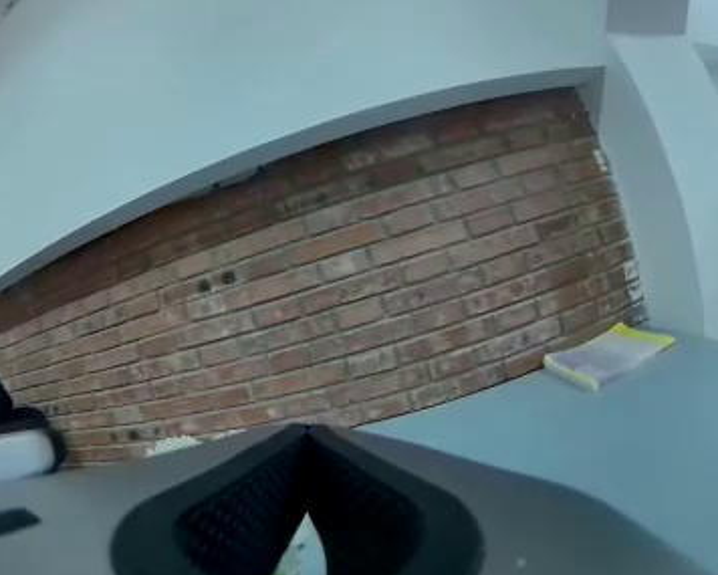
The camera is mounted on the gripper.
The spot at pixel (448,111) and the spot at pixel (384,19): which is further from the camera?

spot at pixel (448,111)

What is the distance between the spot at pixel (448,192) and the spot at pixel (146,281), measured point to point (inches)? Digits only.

31.9

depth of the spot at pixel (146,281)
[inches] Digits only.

27.4

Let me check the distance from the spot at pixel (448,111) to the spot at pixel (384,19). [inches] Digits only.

10.6

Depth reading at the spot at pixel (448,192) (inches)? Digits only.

27.6

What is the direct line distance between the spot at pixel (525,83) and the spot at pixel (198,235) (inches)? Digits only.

34.7

